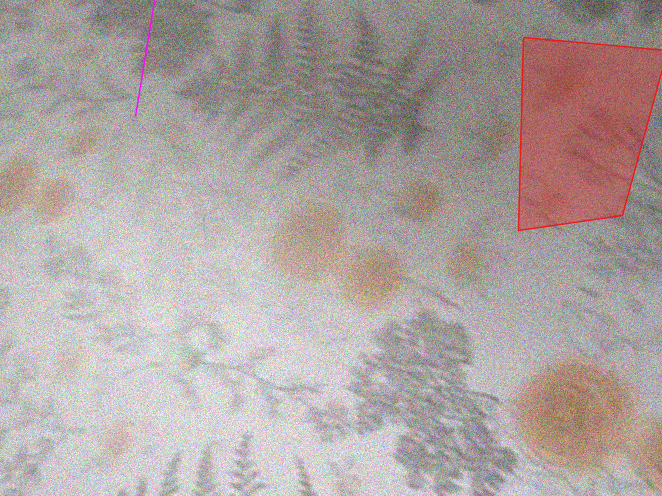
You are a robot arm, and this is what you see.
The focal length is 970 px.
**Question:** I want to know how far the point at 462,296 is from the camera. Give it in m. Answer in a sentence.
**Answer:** Its depth is about 0.406 metres.

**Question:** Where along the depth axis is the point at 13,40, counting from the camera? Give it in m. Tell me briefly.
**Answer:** Close to 0.630 metres.

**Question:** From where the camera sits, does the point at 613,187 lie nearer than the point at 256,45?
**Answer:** yes

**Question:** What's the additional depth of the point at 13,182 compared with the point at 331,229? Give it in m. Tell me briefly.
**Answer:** Close to 0.121 metres.

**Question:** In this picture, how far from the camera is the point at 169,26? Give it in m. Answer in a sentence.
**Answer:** The camera is 0.561 metres from the point at 169,26.

